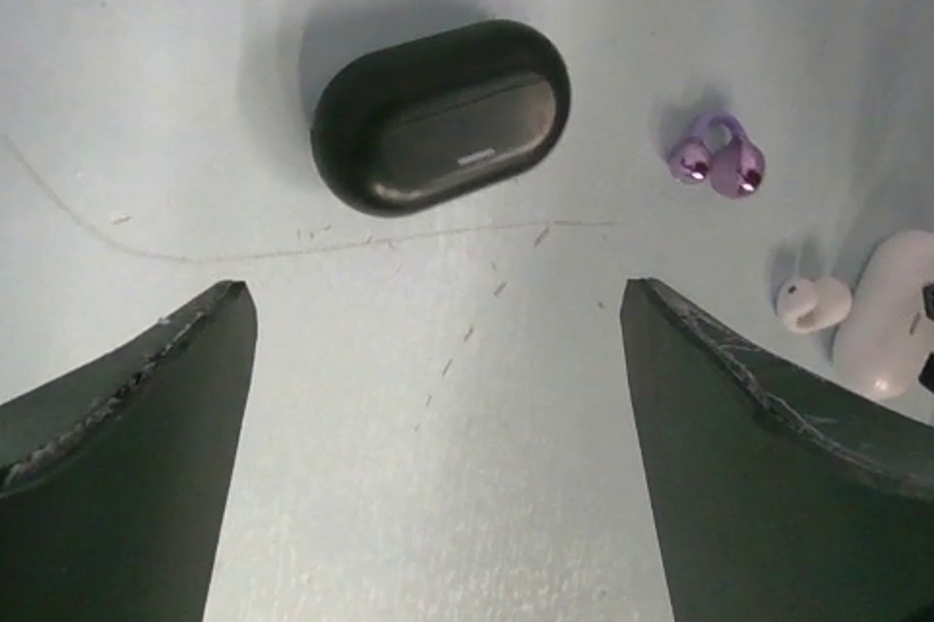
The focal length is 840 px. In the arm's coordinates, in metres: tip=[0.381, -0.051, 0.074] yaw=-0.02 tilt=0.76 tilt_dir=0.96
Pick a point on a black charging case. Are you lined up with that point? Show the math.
Black charging case: at (438, 121)
Spot straight below the gripper: (317, 212)
Error right in the image ≈ 0.022 m
Error up in the image ≈ 0.024 m
Image right, in the arm's axes = (cos(yaw), sin(yaw)) = (cos(-0.02), sin(-0.02)) = (1.000, -0.020)
Image up, in the arm's axes = (-sin(yaw), cos(yaw)) = (0.020, 1.000)
Move = error right · image right + error up · image up = 0.022 · (1.000, -0.020) + 0.024 · (0.020, 1.000) = (0.022, 0.024) m
Goal = tip + move = (0.381, -0.051) + (0.022, 0.024) = (0.403, -0.027) m
Distance to move = √(0.022² + 0.024²) = 0.033 m
Lined up (within 0.02 m)? 0.033 ≥ 0.02, so no
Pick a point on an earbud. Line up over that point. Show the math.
Earbud: at (729, 165)
Spot straight below the gripper: (317, 212)
Error right in the image ≈ 0.130 m
Error up in the image ≈ -0.001 m
Image right, in the arm's axes = (cos(yaw), sin(yaw)) = (cos(-0.02), sin(-0.02)) = (1.000, -0.020)
Image up, in the arm's axes = (-sin(yaw), cos(yaw)) = (0.020, 1.000)
Move = error right · image right + error up · image up = 0.130 · (1.000, -0.020) + (-0.001) · (0.020, 1.000) = (0.130, -0.004) m
Goal = tip + move = (0.381, -0.051) + (0.130, -0.004) = (0.511, -0.055) m
Distance to move = √(0.130² + (-0.004)²) = 0.130 m
Already lined up (within 0.02 m)? 0.130 ≥ 0.02, so no
